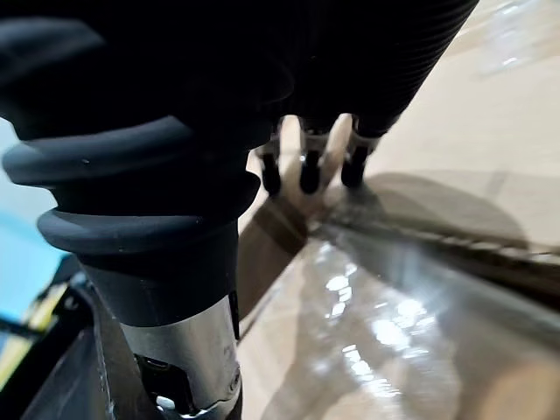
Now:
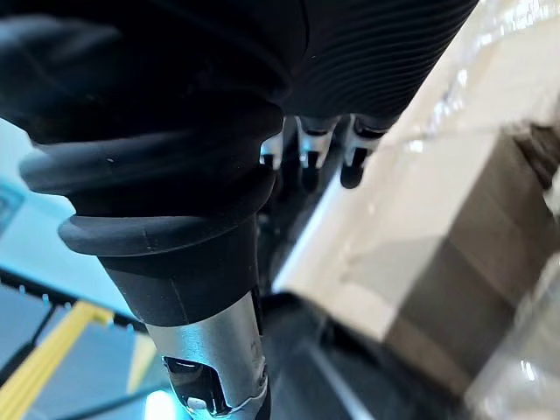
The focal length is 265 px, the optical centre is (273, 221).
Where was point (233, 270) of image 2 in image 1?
on the gripper
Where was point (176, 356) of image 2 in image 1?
on the gripper
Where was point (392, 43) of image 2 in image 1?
on the gripper
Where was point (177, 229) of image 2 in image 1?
on the gripper
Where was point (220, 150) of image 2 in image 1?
on the gripper
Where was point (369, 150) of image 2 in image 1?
on the gripper
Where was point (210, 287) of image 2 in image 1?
on the gripper
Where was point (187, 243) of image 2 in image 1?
on the gripper
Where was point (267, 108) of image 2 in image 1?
on the gripper
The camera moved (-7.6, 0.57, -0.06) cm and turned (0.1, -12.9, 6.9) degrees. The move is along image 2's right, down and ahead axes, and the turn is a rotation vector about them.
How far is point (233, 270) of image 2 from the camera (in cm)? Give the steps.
In image 1: it moves with the camera, so can't triangulate
Estimated depth ≈ 8.4 cm
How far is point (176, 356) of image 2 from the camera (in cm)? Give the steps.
In image 1: it moves with the camera, so can't triangulate
Estimated depth ≈ 9.2 cm
